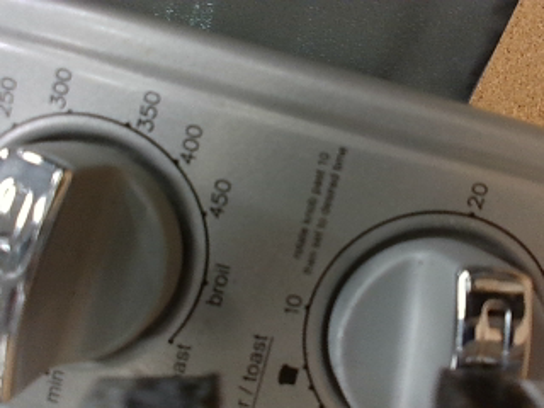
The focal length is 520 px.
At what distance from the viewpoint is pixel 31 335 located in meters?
0.067

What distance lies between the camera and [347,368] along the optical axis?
0.275 ft

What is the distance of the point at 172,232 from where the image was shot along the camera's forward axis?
0.081 meters

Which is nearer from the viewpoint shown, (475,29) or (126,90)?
(126,90)

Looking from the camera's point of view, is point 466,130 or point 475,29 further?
point 475,29

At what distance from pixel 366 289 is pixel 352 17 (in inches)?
11.40

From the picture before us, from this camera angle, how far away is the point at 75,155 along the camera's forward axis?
0.070 meters

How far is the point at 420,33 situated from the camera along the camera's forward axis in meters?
0.338

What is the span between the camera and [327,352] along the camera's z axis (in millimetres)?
88

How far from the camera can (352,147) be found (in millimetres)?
83

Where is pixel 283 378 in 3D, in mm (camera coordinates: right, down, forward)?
(0, 29, 88)

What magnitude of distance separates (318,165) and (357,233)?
0.013 meters

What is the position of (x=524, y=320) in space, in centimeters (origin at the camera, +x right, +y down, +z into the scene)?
(3.1, 1.5, 6.7)

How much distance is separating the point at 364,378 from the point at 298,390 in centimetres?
1.2

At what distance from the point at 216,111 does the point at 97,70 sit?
0.77 inches

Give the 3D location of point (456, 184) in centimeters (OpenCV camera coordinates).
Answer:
(2.8, -0.3, 8.5)

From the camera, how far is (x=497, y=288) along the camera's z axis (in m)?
0.068

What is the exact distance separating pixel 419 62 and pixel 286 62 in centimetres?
28.1

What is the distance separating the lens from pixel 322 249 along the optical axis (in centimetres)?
8.5

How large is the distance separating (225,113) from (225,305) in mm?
31

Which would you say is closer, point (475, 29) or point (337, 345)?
point (337, 345)
